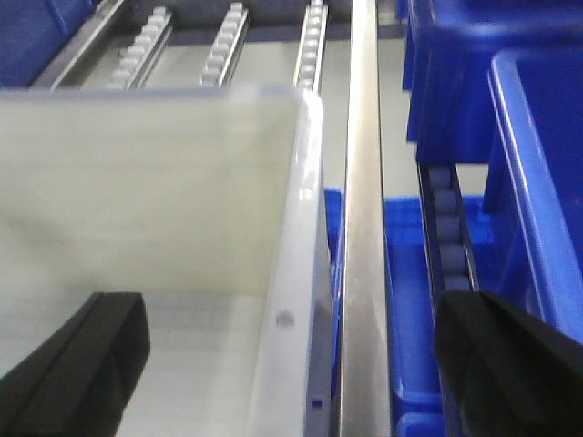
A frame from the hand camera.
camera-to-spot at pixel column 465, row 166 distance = 51.5 cm.
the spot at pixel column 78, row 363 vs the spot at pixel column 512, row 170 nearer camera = The spot at pixel column 78, row 363.
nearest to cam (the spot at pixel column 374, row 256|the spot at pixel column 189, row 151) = The spot at pixel column 189, row 151.
